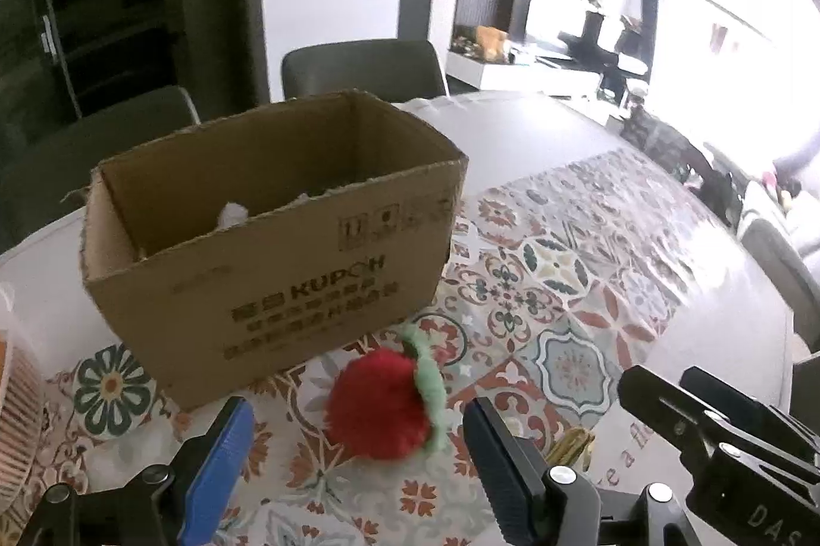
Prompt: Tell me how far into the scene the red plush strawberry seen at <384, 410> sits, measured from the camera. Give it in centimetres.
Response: About 21.1 centimetres.

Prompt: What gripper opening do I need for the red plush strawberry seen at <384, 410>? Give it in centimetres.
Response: About 7.7 centimetres.

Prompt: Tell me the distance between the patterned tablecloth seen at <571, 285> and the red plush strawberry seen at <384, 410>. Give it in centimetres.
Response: About 27.4 centimetres.

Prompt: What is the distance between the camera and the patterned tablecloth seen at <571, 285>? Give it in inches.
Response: About 13.9 inches.

